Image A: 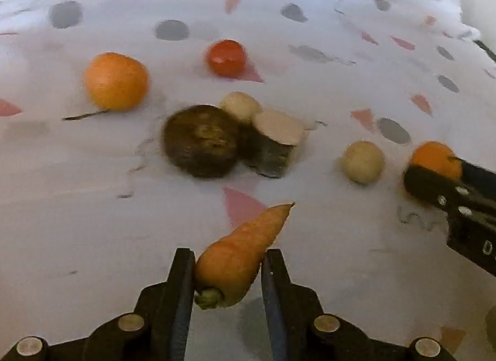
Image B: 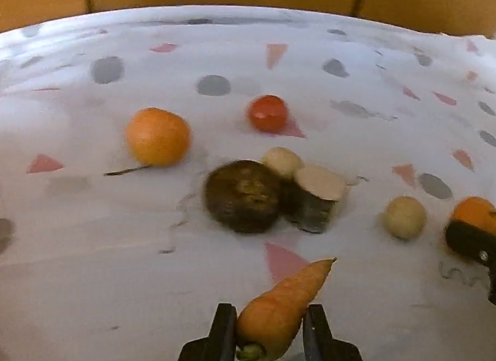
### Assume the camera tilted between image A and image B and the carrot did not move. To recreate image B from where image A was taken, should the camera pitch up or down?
up

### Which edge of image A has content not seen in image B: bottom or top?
bottom

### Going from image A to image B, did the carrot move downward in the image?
yes

